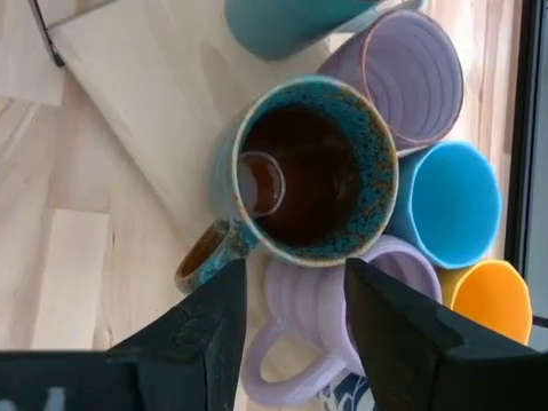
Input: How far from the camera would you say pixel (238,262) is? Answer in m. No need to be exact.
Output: About 0.10 m.
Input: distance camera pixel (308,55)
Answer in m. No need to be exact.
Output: The depth is 0.33 m.
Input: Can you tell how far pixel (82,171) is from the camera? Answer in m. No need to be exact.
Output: Around 0.29 m.
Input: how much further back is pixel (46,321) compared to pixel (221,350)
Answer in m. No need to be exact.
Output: Pixel (46,321) sits 0.20 m further back.
